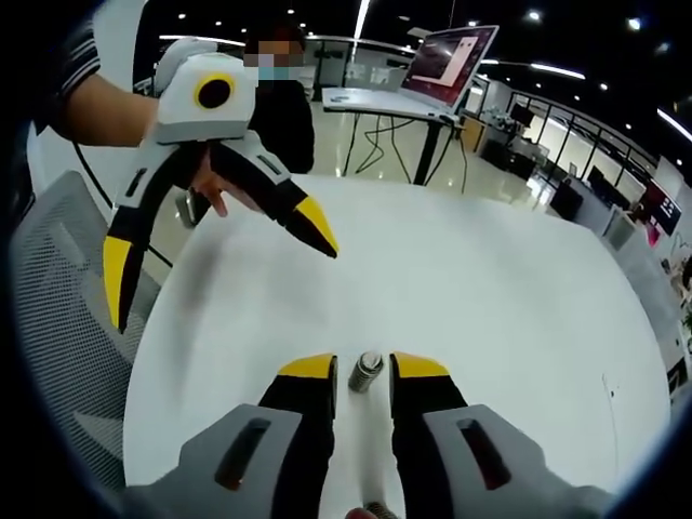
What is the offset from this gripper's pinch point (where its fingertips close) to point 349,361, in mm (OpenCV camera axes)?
(-9, 23, 46)

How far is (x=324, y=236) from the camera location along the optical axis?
0.552 feet

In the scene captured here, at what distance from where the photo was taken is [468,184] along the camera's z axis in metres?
2.717

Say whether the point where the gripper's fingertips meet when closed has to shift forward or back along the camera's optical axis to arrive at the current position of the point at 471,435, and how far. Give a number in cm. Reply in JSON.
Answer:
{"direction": "back", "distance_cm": 8.2}

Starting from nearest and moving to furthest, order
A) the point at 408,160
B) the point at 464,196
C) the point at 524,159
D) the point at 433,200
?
the point at 433,200 → the point at 464,196 → the point at 408,160 → the point at 524,159

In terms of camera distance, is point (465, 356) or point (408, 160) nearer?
point (465, 356)

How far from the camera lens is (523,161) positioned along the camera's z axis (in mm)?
3406

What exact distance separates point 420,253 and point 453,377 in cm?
16.0

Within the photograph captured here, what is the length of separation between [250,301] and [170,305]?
93 mm

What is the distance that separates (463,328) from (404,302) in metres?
0.068

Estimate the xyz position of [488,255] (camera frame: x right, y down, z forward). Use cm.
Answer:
(19.8, -0.2, 30.2)

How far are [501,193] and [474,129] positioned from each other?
5.890 ft

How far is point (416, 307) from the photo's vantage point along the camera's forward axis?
0.220 metres

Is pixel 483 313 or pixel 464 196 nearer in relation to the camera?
pixel 483 313

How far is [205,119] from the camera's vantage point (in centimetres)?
11.3

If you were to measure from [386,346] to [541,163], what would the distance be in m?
5.482

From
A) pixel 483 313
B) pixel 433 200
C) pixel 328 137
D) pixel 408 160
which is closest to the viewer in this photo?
pixel 483 313

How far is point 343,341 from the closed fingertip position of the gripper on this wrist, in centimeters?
6.2

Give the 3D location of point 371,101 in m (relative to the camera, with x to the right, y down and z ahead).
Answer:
(0.031, -0.301, 0.370)

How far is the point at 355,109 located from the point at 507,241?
352mm

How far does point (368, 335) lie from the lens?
19.1cm

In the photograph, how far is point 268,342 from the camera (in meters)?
0.173

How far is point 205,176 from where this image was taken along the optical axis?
17.6 cm

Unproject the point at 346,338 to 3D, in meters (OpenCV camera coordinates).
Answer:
(-0.007, 0.070, 0.186)

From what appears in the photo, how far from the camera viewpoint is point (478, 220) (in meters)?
0.378

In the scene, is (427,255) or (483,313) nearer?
(483,313)

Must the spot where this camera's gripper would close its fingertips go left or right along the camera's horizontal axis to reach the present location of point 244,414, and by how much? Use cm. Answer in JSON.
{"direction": "left", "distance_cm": 3.9}
